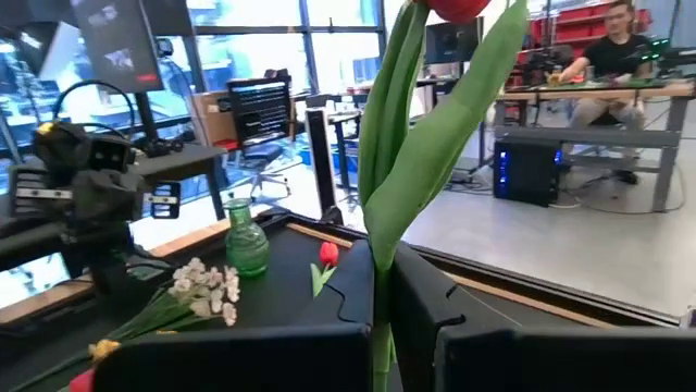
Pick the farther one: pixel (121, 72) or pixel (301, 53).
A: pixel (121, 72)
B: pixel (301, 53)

B

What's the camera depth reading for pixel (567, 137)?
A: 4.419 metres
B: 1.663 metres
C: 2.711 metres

C

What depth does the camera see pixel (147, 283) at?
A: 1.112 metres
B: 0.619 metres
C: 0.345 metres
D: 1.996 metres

B

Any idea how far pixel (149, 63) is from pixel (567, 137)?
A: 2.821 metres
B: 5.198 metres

A

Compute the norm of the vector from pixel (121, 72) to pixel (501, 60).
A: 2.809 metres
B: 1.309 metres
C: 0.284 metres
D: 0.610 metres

B

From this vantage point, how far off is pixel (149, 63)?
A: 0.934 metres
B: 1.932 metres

A

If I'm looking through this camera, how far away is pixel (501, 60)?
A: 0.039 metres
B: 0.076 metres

B

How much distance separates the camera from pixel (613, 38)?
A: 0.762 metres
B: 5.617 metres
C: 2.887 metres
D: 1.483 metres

C

